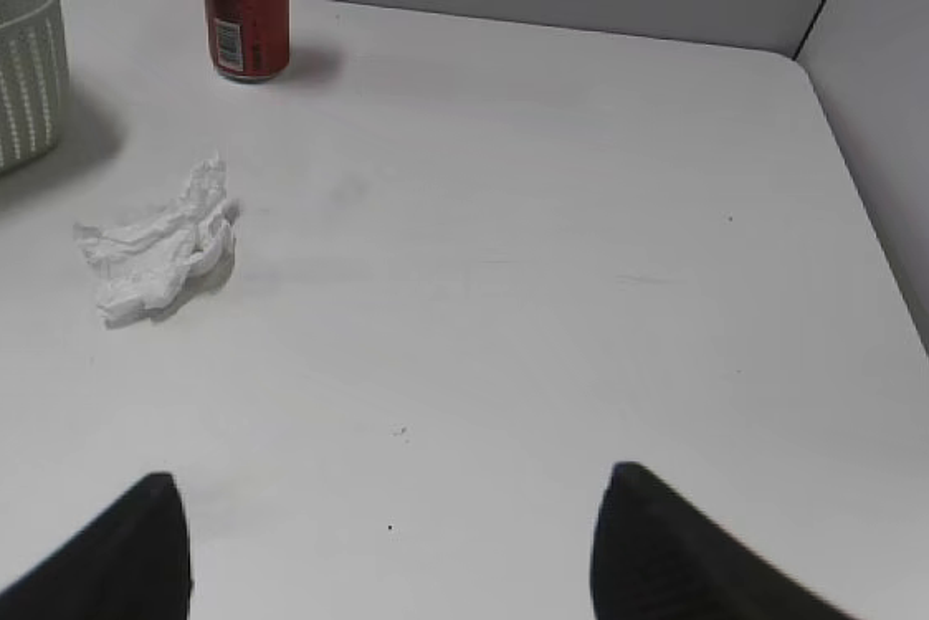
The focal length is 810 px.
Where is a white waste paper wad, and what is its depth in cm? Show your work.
Location: (146, 257)
Edge pixels: (100, 277), (227, 213)
Size in the image = sqrt((227 - 100)^2 + (277 - 213)^2) = 142 px
Physical size ≈ 7.9 cm
Distance from the camera = focal length * physical size / size in the image = 810 * 7.9 / 142 = 45.1 cm
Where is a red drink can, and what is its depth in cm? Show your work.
Location: (248, 28)
Edge pixels: (209, 41), (288, 41)
Size in the image = 288 - 209 = 79 px
Physical size ≈ 5.4 cm
Distance from the camera = focal length * physical size / size in the image = 810 * 5.4 / 79 = 55.4 cm
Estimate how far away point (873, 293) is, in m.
0.48
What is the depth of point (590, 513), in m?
0.37
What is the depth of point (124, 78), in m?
0.57
